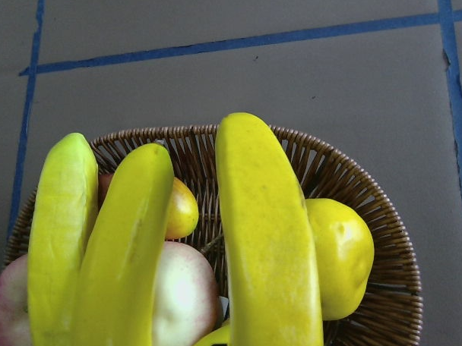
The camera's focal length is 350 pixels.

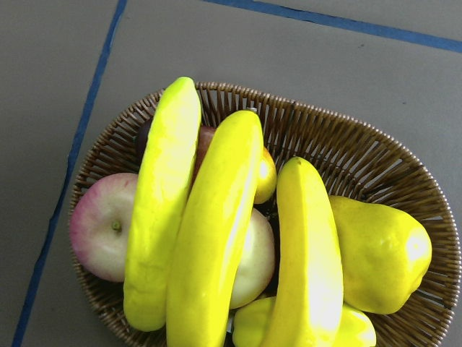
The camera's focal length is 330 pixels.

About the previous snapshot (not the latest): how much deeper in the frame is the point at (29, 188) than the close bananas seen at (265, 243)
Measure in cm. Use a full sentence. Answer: The extra depth of the point at (29, 188) over the close bananas seen at (265, 243) is 23.1 cm.
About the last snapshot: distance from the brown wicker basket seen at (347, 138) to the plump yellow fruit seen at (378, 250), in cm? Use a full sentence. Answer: From the brown wicker basket seen at (347, 138) to the plump yellow fruit seen at (378, 250) it is 9.3 cm.
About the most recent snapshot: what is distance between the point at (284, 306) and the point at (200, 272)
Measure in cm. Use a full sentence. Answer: The point at (284, 306) and the point at (200, 272) sit about 5.8 cm from each other.
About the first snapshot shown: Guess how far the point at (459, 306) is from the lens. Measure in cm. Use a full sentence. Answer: The estimated depth of the point at (459, 306) from the camera is 24.6 cm.
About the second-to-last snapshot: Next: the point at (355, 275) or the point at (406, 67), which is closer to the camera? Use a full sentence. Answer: Of the point at (355, 275) and the point at (406, 67), the camera is closer to the point at (355, 275).
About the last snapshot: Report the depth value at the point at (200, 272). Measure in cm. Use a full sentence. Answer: The distance from the camera to the point at (200, 272) is 19.0 cm.
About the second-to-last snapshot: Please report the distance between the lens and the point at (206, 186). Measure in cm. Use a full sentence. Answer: From where the picture was taken, the point at (206, 186) is about 29.8 cm away.
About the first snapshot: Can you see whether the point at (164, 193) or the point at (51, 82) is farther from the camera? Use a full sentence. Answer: Between the point at (51, 82) and the point at (164, 193), the one that lies farther from the camera is the point at (51, 82).
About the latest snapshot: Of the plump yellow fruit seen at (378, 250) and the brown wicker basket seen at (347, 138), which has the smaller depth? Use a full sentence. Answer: Of the two, the plump yellow fruit seen at (378, 250) and the brown wicker basket seen at (347, 138), the one nearest the camera is the plump yellow fruit.
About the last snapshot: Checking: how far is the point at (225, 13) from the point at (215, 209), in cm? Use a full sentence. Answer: A straight line from the point at (225, 13) to the point at (215, 209) would be 21.9 cm long.
